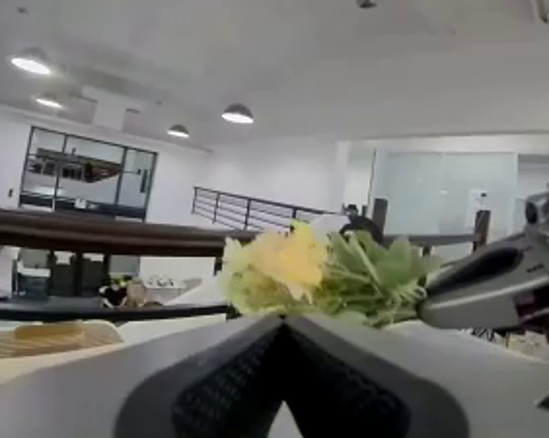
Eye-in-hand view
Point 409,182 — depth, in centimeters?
445.9 cm
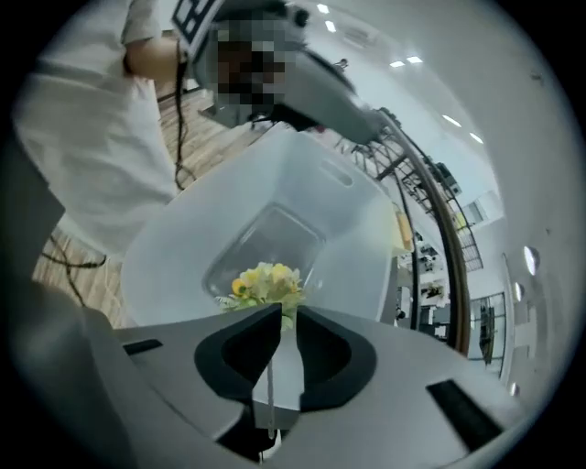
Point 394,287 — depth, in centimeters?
46.6 cm
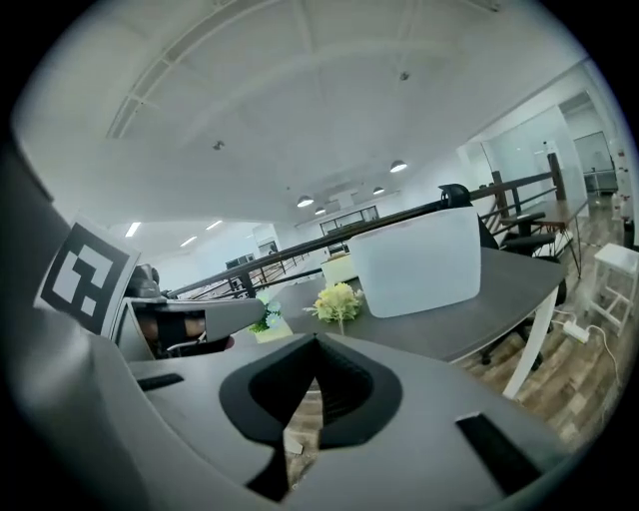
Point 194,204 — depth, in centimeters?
211.3 cm
